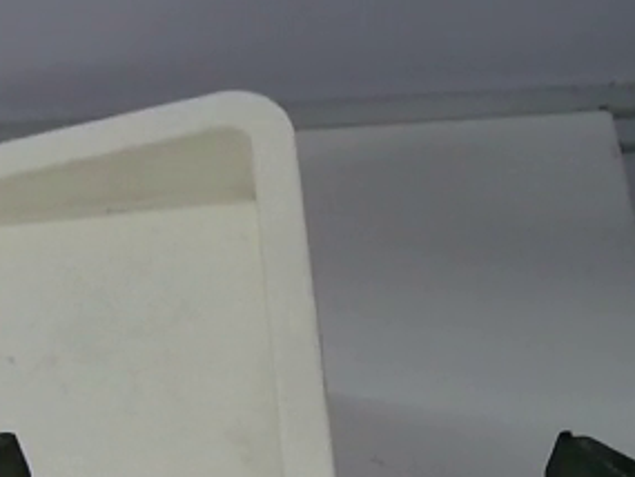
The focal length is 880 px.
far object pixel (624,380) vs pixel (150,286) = pixel (624,380)
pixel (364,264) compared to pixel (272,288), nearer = pixel (272,288)
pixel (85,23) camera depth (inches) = 22
